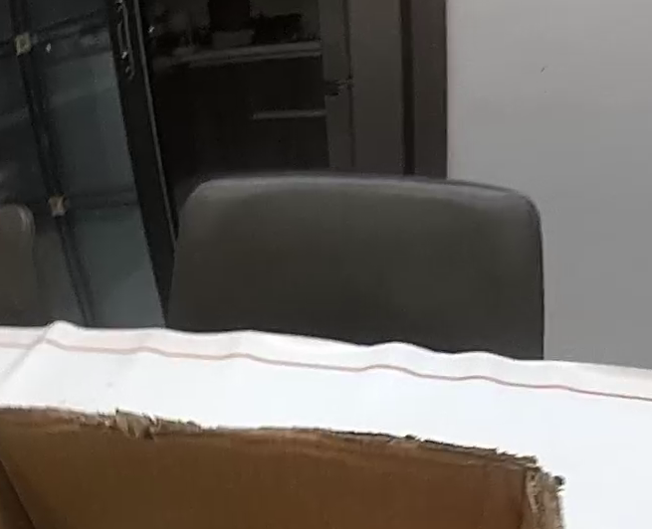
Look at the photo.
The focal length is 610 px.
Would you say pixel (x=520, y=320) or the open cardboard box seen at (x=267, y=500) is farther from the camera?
pixel (x=520, y=320)
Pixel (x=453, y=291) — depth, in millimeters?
564
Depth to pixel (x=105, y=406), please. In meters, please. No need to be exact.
0.48
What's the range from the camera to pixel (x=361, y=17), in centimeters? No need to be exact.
138
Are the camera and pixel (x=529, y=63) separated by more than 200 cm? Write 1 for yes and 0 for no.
0
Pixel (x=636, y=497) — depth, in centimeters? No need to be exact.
34
